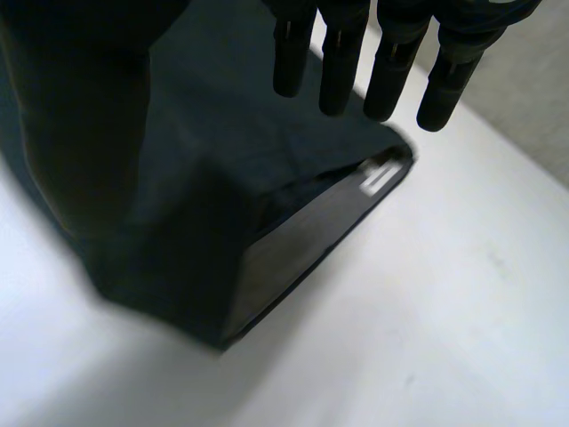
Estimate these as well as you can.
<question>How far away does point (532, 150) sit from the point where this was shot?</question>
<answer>64.8 cm from the camera.</answer>
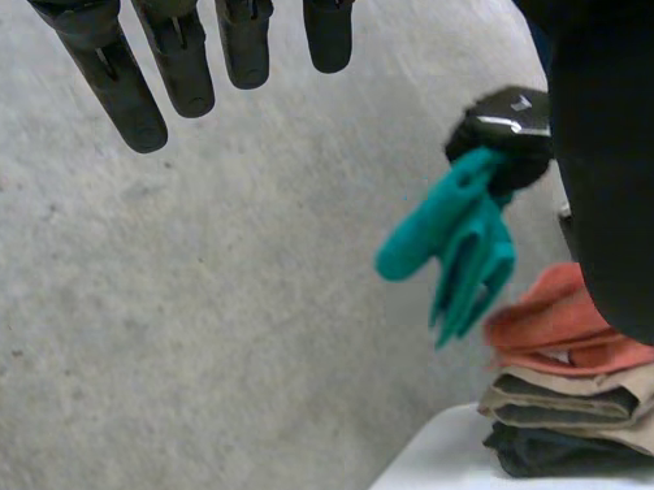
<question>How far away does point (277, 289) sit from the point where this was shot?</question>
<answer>83.1 cm from the camera.</answer>
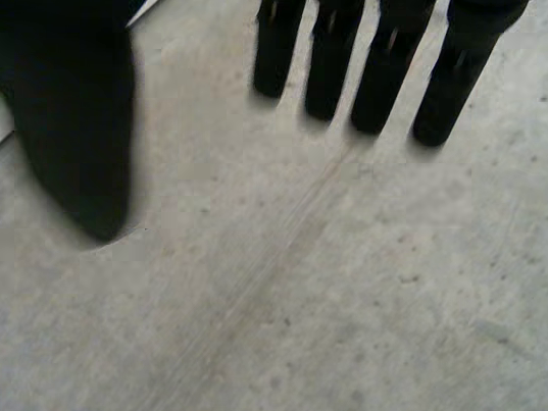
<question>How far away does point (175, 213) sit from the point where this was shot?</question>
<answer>65.2 cm from the camera.</answer>
